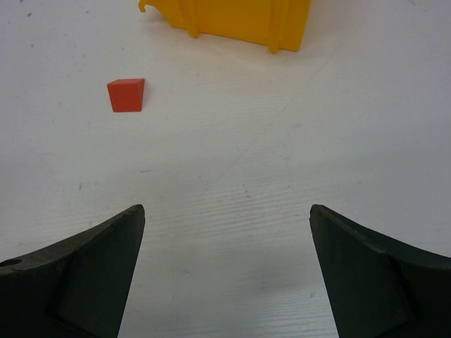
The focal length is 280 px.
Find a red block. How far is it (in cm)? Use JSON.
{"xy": [127, 94], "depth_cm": 27.2}
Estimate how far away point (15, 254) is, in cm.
24.4
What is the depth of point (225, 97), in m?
0.28
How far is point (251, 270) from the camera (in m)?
0.23
